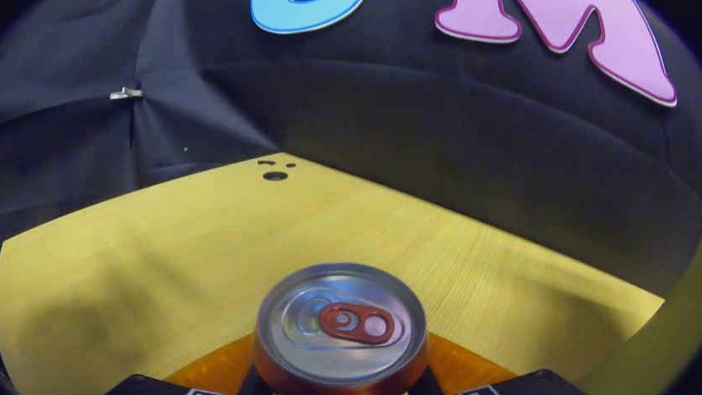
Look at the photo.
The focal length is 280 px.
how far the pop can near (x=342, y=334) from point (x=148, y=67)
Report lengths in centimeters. around 96.7 cm
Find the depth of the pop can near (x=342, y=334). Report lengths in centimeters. around 7.8 cm
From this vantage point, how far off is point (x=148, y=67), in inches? around 22.8 in
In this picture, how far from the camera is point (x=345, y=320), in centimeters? around 8.2 cm
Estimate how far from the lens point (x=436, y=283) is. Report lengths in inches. around 11.7 in
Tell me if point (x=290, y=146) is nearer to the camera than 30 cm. no
